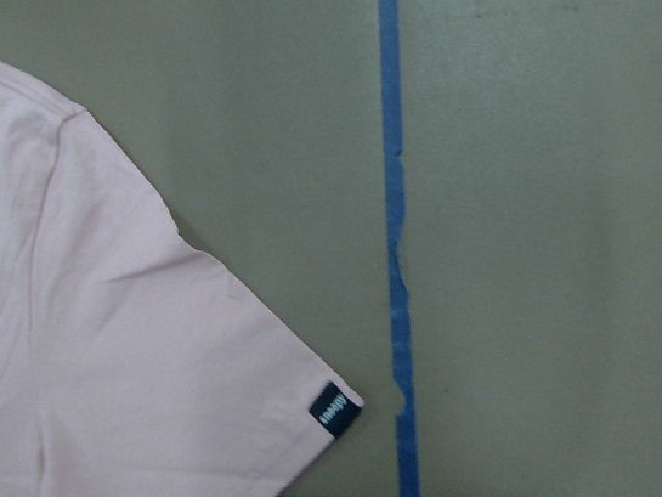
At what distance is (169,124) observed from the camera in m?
0.307

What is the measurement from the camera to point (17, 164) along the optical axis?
316 millimetres

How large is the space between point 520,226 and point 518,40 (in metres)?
0.094

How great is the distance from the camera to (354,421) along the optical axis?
28.1cm

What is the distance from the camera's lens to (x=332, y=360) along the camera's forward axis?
0.936 feet

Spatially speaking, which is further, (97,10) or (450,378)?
(97,10)

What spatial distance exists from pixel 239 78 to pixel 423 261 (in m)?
0.138

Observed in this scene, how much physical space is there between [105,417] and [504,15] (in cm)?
29.1

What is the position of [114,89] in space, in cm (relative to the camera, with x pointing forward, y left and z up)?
(31.3, 12.0, 8.8)

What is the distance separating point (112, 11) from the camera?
1.038ft

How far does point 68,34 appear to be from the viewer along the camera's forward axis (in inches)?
12.58

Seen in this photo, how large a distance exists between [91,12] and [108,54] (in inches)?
1.07

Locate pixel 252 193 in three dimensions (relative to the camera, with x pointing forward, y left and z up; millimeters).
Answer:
(297, 42, 29)

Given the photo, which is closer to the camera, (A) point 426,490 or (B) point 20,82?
(A) point 426,490

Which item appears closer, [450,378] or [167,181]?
[450,378]

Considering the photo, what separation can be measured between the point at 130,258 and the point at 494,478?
0.215m

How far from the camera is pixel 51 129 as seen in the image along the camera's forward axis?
1.029 ft

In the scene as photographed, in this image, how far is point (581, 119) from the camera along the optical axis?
0.897 feet

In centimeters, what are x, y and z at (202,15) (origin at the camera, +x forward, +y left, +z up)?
(30.8, 7.0, 12.8)

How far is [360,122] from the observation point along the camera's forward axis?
0.955 feet

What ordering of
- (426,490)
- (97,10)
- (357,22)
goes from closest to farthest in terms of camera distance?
(426,490)
(357,22)
(97,10)

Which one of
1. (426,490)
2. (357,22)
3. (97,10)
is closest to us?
(426,490)

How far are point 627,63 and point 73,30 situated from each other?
0.296 m
